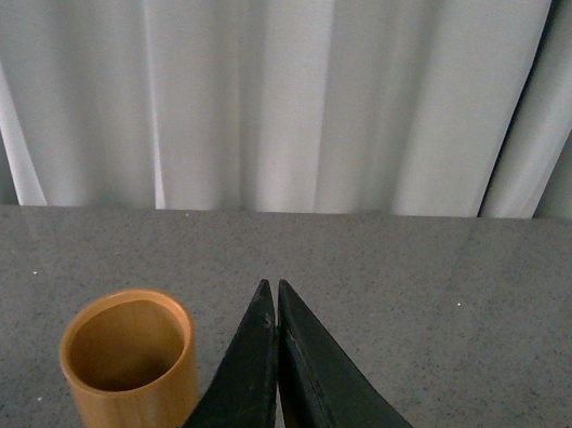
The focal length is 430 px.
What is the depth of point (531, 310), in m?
0.455
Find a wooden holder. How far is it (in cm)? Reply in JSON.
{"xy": [129, 362], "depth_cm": 31.9}
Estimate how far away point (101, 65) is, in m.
0.528
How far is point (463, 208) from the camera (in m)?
0.587
